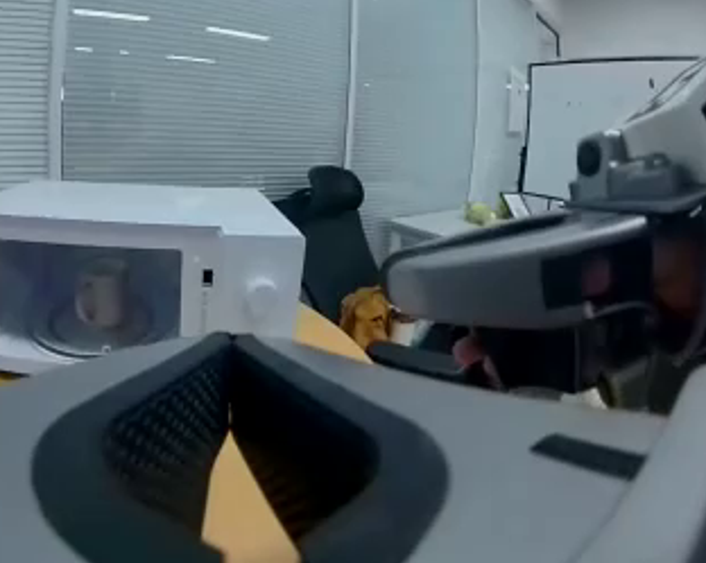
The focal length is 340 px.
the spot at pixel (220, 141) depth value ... 37.7in
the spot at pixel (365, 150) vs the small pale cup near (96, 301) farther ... the spot at pixel (365, 150)
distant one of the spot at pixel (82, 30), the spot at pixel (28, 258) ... the spot at pixel (82, 30)
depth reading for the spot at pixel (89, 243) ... 12.3in
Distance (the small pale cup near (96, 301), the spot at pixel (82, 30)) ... 30.6in
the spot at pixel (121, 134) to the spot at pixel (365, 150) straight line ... 39.3in
